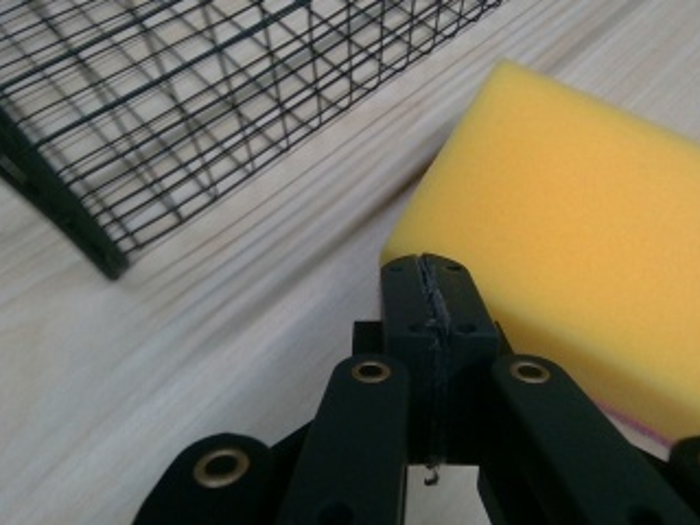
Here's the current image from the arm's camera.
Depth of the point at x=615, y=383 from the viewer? 0.104 meters
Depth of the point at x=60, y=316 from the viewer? 0.134 meters
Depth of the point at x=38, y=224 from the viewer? 0.146 meters
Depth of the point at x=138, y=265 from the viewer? 0.140 meters
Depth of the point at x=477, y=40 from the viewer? 0.176 meters
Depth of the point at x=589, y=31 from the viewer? 0.178 meters
